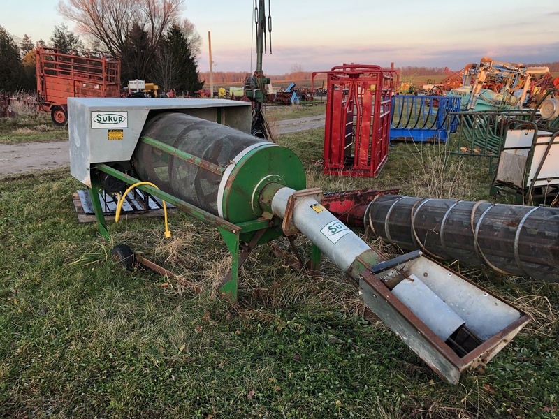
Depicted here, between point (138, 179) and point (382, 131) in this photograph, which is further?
point (382, 131)

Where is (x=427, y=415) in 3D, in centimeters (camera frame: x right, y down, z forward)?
(79, 110, 213)

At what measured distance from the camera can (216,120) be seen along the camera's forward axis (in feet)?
15.3

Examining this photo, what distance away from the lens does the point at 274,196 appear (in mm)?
2900

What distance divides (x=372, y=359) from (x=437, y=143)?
1060 cm

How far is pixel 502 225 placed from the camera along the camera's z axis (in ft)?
10.6

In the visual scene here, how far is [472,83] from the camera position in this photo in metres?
16.2

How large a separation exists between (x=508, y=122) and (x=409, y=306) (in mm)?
4520

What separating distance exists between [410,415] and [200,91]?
27.9 m

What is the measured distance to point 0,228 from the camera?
463 cm

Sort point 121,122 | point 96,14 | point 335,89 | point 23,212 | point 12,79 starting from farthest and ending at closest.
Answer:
point 96,14, point 12,79, point 335,89, point 23,212, point 121,122

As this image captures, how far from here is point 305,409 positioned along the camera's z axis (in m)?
2.19

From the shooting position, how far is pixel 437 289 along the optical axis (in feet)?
7.62

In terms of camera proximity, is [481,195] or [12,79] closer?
[481,195]

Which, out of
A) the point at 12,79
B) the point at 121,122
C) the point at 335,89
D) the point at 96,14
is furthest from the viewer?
the point at 96,14

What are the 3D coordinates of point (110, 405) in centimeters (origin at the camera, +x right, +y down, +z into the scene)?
(-93, 108, 220)

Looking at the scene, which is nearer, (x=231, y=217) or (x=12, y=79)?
(x=231, y=217)

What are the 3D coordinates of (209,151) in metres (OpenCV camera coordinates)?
(-0.55, -0.45, 3.13)

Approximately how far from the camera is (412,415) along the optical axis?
214 centimetres

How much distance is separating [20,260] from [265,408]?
305 centimetres

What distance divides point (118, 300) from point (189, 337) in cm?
82

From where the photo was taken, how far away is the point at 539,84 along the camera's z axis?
1747 cm

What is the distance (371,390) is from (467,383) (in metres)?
0.58
